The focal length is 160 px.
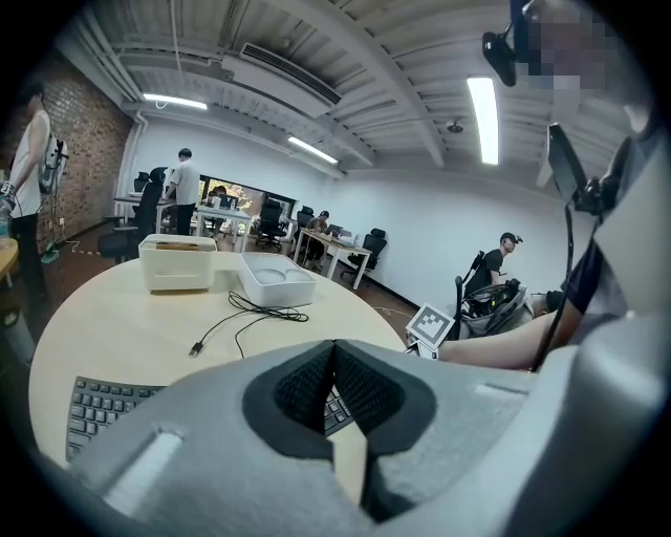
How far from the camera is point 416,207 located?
2677mm

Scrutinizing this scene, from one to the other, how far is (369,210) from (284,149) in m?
2.479

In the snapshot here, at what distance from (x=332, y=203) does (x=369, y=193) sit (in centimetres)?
127.9

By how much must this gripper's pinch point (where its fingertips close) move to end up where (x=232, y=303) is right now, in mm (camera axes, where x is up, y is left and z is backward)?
(-51, 278, -259)

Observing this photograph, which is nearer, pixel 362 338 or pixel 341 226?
pixel 362 338

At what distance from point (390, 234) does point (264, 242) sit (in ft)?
9.830

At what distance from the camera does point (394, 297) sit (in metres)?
2.960

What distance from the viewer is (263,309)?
379mm

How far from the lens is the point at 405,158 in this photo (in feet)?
9.064

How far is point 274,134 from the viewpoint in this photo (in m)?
2.936

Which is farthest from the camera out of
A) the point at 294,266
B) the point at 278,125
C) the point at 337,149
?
the point at 337,149

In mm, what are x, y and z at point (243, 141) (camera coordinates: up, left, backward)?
(3017, 2218, -2971)

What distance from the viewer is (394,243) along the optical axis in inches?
118.21

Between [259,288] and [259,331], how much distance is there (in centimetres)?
10.4

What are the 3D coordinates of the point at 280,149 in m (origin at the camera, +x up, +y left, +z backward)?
(2.729, 1.283, -3.169)

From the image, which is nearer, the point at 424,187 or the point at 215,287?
the point at 215,287

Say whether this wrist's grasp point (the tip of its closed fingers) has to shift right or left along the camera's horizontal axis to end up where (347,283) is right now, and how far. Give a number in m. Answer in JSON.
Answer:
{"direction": "right", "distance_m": 0.232}

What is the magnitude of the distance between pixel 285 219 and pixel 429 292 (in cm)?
389.7

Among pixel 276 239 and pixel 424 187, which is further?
pixel 276 239

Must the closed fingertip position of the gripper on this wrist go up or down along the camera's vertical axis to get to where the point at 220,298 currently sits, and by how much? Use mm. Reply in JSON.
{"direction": "down", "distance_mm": 40}

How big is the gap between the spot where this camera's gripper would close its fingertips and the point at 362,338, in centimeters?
35.0

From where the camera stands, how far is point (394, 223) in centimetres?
301.2

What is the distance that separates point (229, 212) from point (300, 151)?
8.059 ft

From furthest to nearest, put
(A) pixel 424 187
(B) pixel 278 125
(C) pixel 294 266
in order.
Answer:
(B) pixel 278 125 → (A) pixel 424 187 → (C) pixel 294 266

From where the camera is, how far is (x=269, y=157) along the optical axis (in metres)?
3.557

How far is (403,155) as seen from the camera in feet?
9.151

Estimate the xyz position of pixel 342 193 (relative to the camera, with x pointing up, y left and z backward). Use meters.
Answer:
(1.957, -0.214, -4.154)
